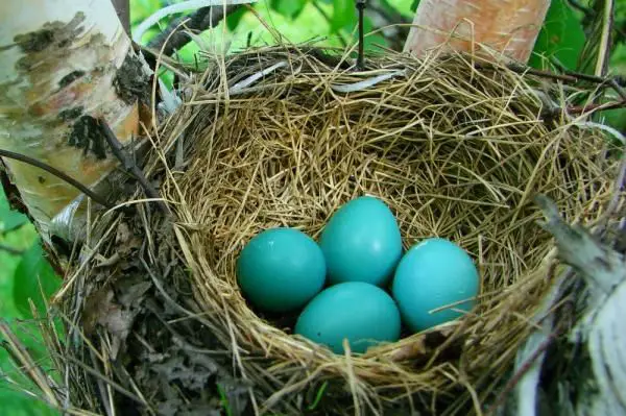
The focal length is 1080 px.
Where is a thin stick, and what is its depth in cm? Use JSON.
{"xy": [130, 165], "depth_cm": 30.1}
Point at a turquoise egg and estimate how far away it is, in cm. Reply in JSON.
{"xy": [351, 317], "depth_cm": 30.1}
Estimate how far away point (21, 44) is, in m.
0.269
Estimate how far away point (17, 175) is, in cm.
29.8
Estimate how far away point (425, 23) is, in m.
0.347
